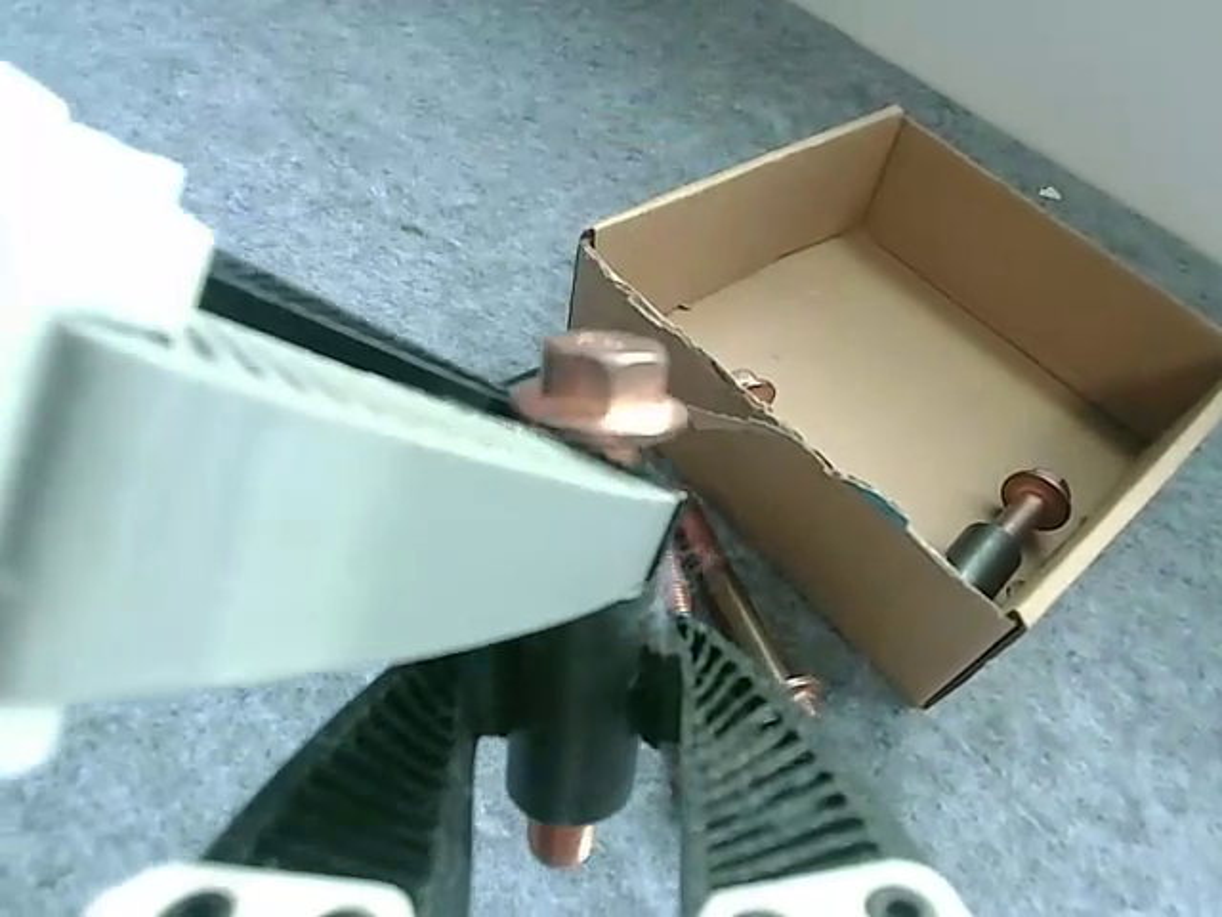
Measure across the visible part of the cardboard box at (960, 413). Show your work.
True size ≈ 15.1 cm
Opposite edges: (717, 176), (1100, 550)
Apparent size = √((1100 − 717)² + (550 − 176)²) = 535 px
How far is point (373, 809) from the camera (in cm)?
8.3
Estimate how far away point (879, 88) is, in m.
0.445
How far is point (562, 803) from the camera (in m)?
0.113
